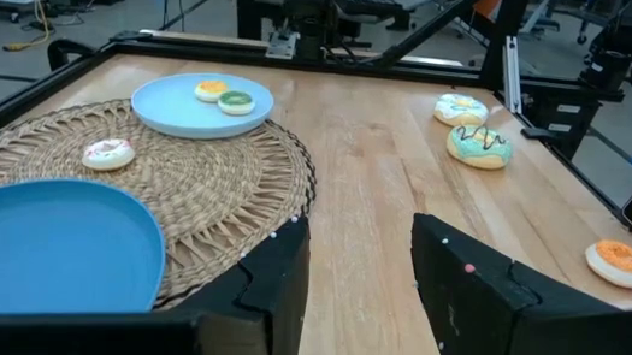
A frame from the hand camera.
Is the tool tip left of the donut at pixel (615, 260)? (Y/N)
Y

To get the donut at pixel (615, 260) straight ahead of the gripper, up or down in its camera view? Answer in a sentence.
It has to go down to point at the donut at pixel (615, 260).

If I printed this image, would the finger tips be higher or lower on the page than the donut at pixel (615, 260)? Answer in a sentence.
In the image, the finger tips appear higher than the donut at pixel (615, 260).

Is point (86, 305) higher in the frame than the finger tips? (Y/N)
N.

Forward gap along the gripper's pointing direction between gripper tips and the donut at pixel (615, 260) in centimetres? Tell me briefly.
19.4 cm.

